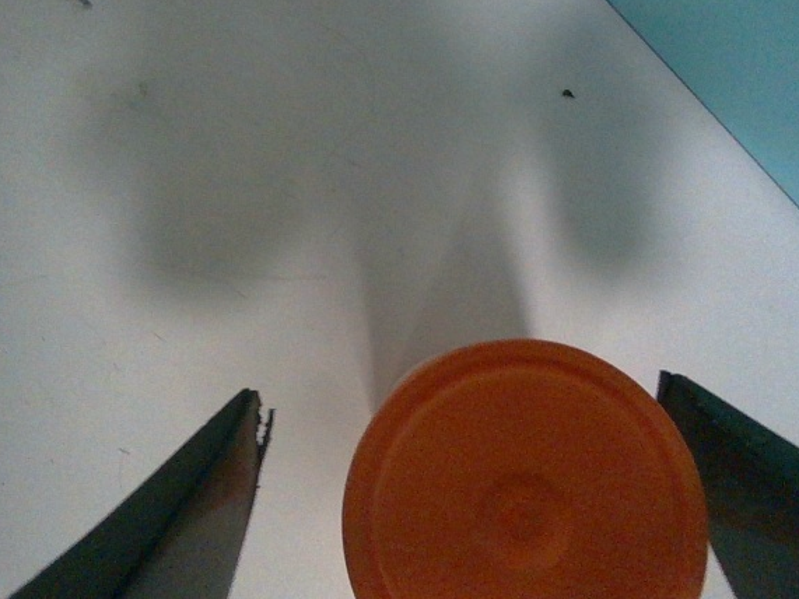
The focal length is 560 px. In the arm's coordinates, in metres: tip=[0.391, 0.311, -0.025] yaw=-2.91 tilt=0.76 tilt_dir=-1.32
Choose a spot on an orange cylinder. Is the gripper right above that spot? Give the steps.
Orange cylinder: at (524, 489)
Where the gripper would land: (434, 394)
Error right in the picture ≈ 0.009 m
Error up in the picture ≈ -0.011 m
Picture right, in the arm's axes = (cos(yaw), sin(yaw)) = (cos(-2.91), sin(-2.91)) = (-0.973, -0.230)
Picture up, in the arm's axes = (-sin(yaw), cos(yaw)) = (0.230, -0.973)
Move = error right · picture right + error up · picture up = 0.009 · (-0.973, -0.230) + (-0.011) · (0.230, -0.973) = (-0.011, 0.009) m
Target = tip + move = (0.391, 0.311) + (-0.011, 0.009) = (0.380, 0.320) m
Length of the move = √((-0.011)² + 0.009²) = 0.014 m
Lined up (within 0.02 m)? 0.014 < 0.02, so yes
